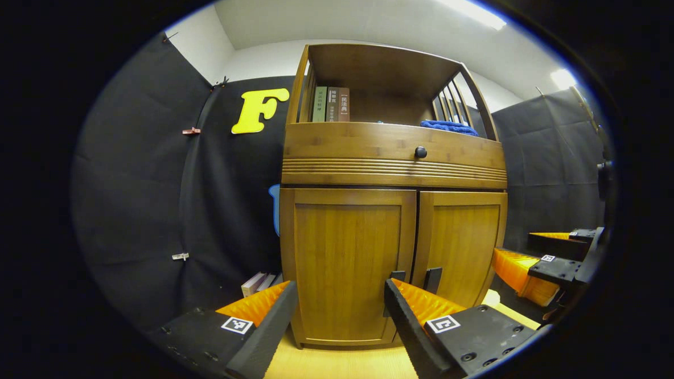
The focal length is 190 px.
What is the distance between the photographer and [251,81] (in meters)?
0.833

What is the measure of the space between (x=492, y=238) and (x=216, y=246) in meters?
1.111

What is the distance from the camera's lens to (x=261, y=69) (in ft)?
2.885

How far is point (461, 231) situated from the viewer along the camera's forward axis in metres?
0.342

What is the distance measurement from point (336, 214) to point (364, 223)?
2.35 inches

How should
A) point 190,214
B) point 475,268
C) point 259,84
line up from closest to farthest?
1. point 475,268
2. point 190,214
3. point 259,84

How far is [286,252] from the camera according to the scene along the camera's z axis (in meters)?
0.348

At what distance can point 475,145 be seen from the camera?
0.353m

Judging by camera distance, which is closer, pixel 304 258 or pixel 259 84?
pixel 304 258

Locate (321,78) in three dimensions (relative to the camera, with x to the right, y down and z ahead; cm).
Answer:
(-6.6, -55.1, 65.3)

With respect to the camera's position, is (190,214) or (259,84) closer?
(190,214)

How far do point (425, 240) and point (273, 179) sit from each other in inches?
26.35

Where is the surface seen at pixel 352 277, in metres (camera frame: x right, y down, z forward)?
(0.032, 0.215, 0.348)

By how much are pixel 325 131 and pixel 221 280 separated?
3.124 feet

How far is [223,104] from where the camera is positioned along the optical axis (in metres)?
0.795

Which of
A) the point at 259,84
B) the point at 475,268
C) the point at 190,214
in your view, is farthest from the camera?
the point at 259,84

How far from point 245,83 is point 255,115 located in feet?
1.068

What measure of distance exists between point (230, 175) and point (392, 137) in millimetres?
752

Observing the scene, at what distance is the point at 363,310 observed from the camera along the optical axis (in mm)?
342

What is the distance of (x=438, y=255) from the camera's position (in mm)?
340

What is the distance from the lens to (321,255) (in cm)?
35.2

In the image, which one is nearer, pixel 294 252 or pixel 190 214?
pixel 294 252

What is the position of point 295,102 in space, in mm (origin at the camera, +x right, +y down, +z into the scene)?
(-108, -259, 419)
